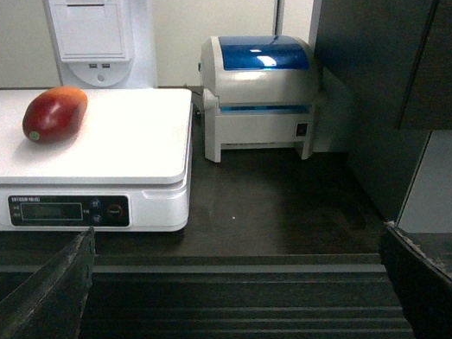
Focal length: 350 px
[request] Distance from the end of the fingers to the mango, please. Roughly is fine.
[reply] 35 centimeters
